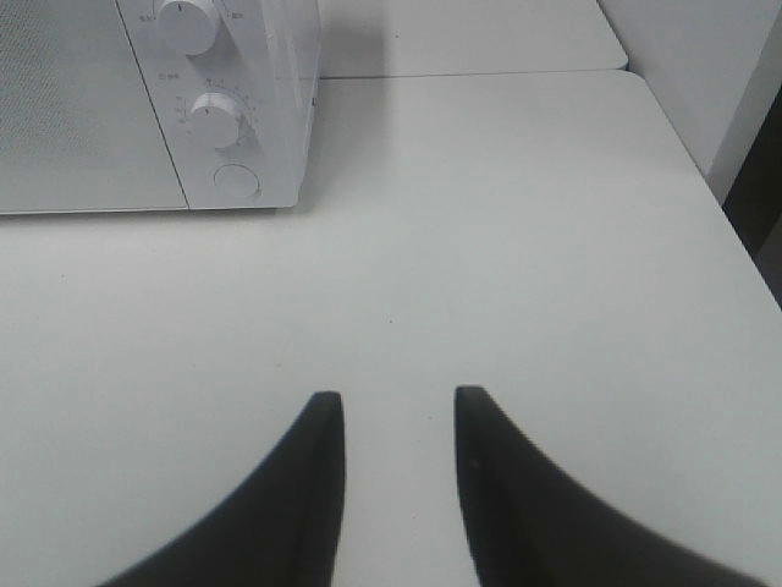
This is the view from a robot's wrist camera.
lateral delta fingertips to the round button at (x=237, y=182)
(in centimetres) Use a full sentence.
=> Lining my fingers up with the round button at (x=237, y=182) takes a sideways move of 11.7 centimetres to the left.
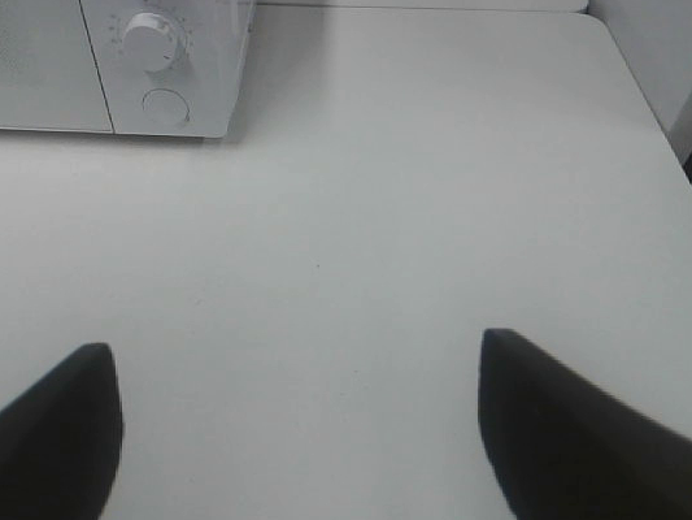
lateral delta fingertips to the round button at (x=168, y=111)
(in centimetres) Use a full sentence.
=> Lining my fingers up with the round button at (x=168, y=111) takes a sideways move of 8.6 centimetres to the left.
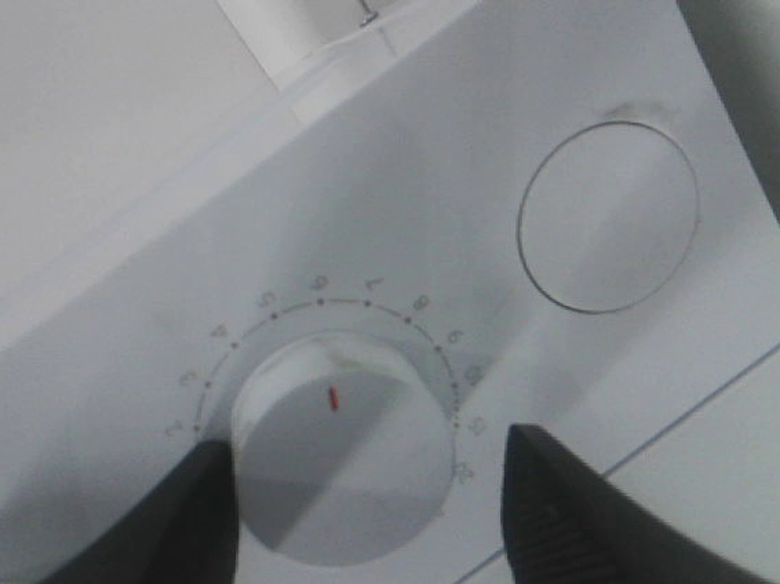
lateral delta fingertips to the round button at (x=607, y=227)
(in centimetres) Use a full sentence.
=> Lining my fingers up with the round button at (x=607, y=227) takes a sideways move of 4.7 centimetres to the right.
